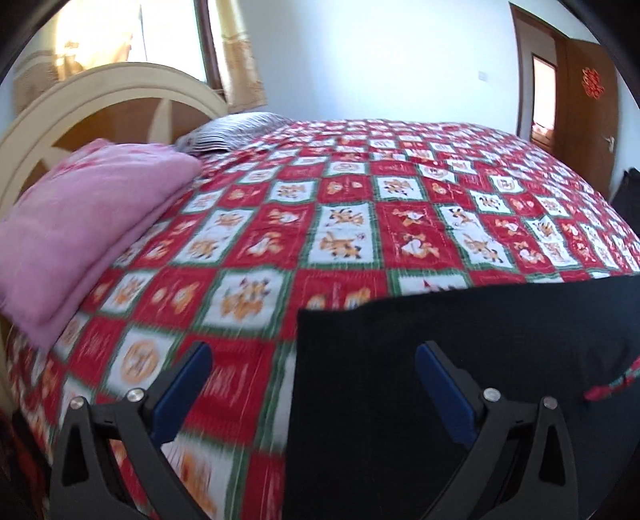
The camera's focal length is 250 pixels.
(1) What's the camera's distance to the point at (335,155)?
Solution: Somewhere near 0.565 meters.
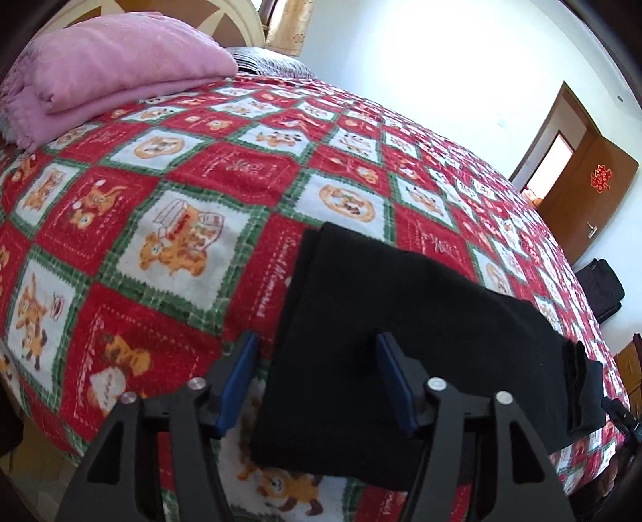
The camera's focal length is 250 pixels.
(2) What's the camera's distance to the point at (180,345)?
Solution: Somewhere near 0.103 meters.
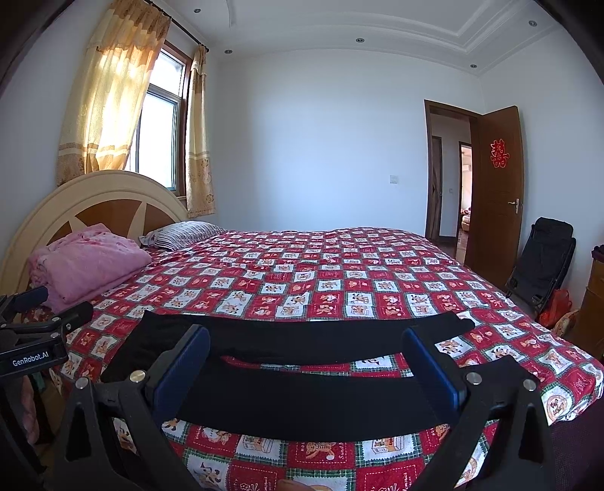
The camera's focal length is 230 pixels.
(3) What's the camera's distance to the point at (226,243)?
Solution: Somewhere near 1.414 meters.
